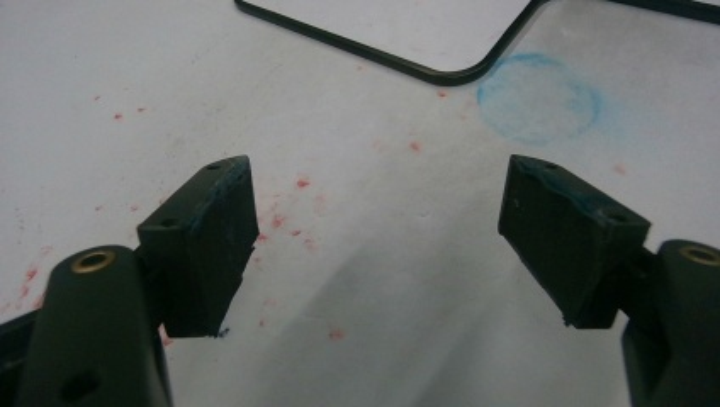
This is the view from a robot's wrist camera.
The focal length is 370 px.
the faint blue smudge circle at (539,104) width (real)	5 cm.
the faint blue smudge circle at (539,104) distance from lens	14 cm.
